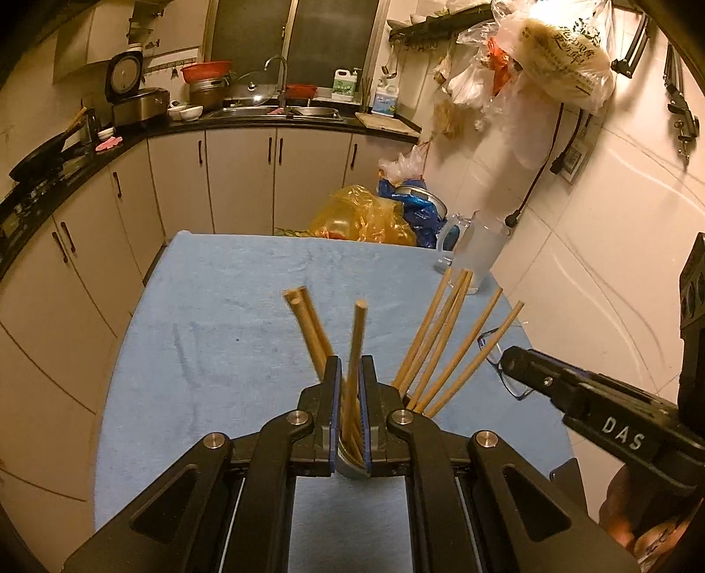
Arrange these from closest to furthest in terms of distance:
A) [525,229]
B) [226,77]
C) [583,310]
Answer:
[583,310] → [525,229] → [226,77]

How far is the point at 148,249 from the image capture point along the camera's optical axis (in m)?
1.21

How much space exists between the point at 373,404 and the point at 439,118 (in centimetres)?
113.2

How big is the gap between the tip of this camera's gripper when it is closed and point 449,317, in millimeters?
108

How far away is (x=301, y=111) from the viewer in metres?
1.22

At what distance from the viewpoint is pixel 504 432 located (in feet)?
1.03

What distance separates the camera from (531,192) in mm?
559

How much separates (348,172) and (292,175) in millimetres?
288

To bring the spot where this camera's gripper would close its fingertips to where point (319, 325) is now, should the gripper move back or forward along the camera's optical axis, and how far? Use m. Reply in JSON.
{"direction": "forward", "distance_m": 0.028}

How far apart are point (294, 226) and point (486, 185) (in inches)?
42.69

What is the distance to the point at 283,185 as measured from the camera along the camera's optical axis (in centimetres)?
131.7

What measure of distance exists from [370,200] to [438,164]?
55.1cm

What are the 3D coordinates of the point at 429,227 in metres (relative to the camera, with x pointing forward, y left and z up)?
(0.885, -0.272, 0.229)

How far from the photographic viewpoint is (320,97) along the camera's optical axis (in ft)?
4.71

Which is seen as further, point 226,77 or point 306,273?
point 226,77

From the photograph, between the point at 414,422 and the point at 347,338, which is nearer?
the point at 414,422

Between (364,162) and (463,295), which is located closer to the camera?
(463,295)

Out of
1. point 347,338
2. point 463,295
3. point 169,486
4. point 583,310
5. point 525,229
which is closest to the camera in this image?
point 169,486

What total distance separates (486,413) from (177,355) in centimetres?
44.2

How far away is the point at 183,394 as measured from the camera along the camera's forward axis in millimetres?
273

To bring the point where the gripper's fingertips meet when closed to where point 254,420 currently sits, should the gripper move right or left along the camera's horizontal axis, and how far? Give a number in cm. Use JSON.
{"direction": "left", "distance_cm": 11.1}

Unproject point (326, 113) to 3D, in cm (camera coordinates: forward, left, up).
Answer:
(123.9, 13.0, 97.9)

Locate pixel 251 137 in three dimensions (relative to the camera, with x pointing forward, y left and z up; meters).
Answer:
(1.089, 0.479, 0.753)

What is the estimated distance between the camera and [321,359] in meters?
0.16

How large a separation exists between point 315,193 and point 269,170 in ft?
0.90

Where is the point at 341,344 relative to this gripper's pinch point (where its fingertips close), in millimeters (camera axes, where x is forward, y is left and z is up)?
(246, 13, -36)

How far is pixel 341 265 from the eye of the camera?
1.627 ft
